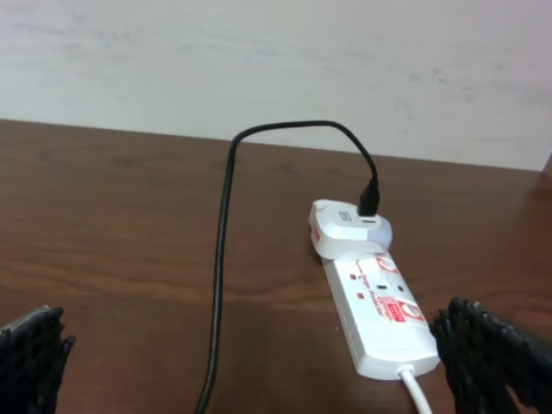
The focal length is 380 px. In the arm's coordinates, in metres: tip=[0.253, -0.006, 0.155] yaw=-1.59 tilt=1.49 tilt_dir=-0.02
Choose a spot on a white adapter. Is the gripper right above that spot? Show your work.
White adapter: pixel (351, 224)
Spot straight below the gripper: below the image
Error right in the image ≈ 0.104 m
Error up in the image ≈ 0.218 m
Image right, in the arm's axes = (cos(yaw), sin(yaw)) = (cos(-1.59), sin(-1.59)) = (-0.019, -1.000)
Image up, in the arm's axes = (-sin(yaw), cos(yaw)) = (1.000, -0.019)
Move = error right × image right + error up × image up = 0.104 × (-0.019, -1.000) + 0.218 × (1.000, -0.019) = (0.216, -0.108) m
New position = tip + move = (0.253, -0.006) + (0.216, -0.108) = (0.469, -0.114) m
Length of the move = √(0.216² + (-0.108)²) = 0.241 m
Lined up (within 0.02 m)? 0.241 ≥ 0.02, so no
